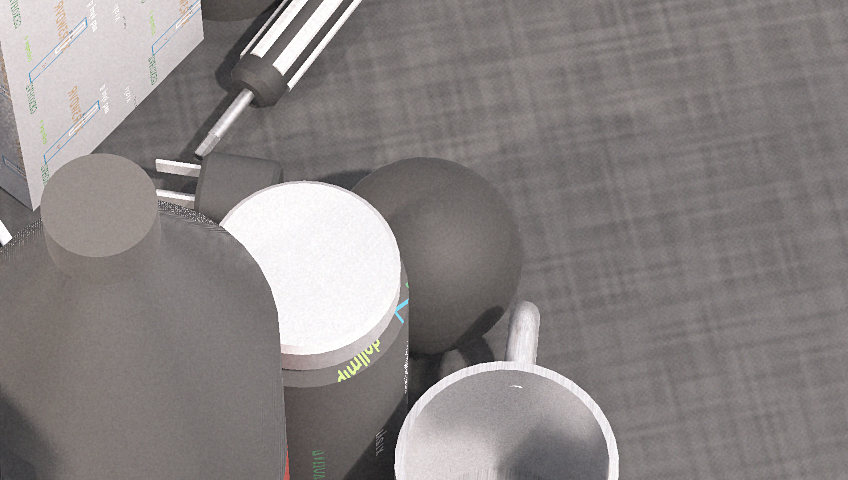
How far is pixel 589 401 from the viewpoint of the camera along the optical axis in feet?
3.690

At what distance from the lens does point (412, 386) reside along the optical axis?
1.218 meters

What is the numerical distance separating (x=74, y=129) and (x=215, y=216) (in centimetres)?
6.1

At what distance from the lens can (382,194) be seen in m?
1.180

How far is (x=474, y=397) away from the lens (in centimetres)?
114.5

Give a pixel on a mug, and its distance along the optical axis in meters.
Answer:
(507, 421), 1.165 meters

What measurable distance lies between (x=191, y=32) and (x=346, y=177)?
0.255ft

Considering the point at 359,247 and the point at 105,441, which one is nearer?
the point at 105,441

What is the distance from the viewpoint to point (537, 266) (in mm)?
1240

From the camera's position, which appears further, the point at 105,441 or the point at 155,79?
the point at 155,79

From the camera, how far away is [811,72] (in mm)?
1277

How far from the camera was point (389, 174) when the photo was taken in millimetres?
1188

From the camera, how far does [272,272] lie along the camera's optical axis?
107.8 centimetres

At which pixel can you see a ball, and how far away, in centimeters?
(448, 248), 117.1 centimeters

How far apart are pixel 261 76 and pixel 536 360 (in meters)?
0.142

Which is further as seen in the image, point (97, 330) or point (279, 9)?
point (279, 9)

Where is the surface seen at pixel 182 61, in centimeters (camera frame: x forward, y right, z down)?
(127.7, -8.8, -6.5)

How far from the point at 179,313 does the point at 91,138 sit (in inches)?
13.11

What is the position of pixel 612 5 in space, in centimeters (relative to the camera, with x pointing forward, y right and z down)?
(128.9, 6.9, -8.6)
